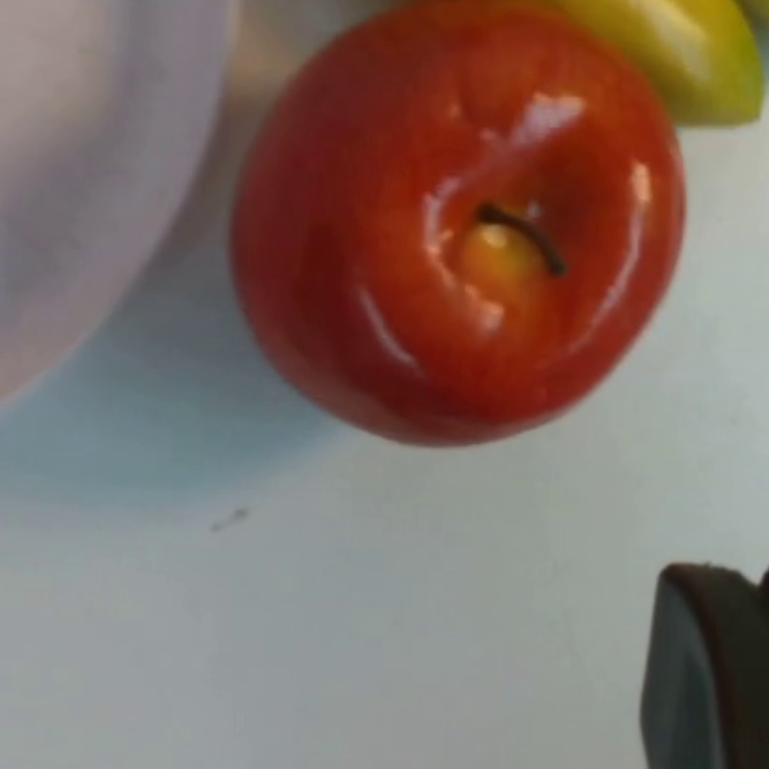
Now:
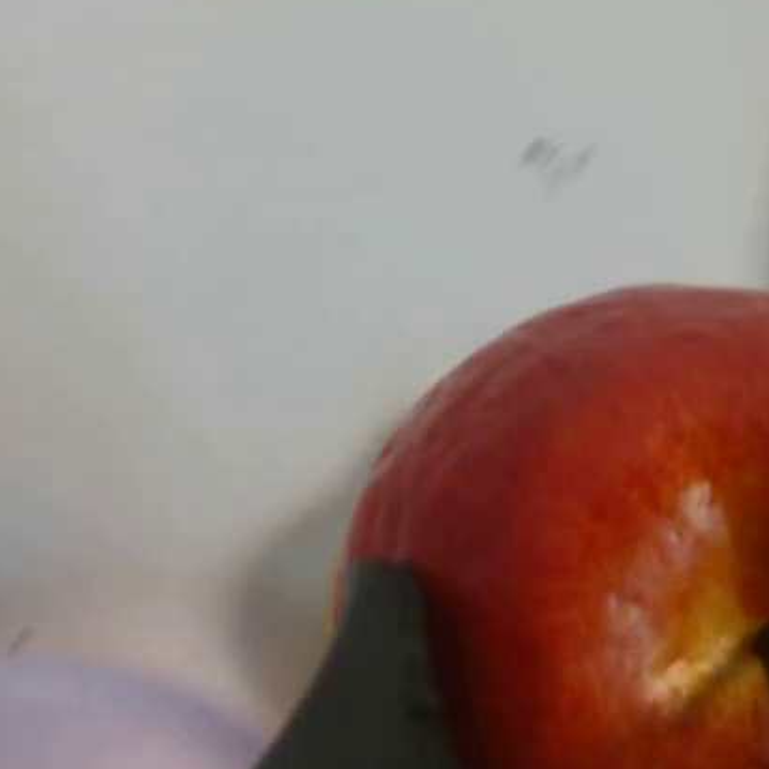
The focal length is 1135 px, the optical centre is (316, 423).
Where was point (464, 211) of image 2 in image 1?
out of view
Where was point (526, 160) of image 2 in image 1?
out of view
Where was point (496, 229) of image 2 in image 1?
out of view
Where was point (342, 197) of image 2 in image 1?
out of view
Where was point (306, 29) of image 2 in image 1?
out of view
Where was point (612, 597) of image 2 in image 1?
moved
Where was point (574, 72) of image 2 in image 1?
out of view
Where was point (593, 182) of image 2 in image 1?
out of view
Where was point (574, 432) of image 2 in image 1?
moved
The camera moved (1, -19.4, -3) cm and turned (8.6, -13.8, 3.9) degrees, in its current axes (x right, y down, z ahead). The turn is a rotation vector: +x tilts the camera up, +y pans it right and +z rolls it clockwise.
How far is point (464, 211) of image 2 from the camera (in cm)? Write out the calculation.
Same point in image 1: out of view, so can't triangulate
Depth by eye ≈ 28.6 cm
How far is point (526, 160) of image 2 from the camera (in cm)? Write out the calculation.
Same point in image 1: out of view, so can't triangulate
Depth by eye ≈ 28.8 cm
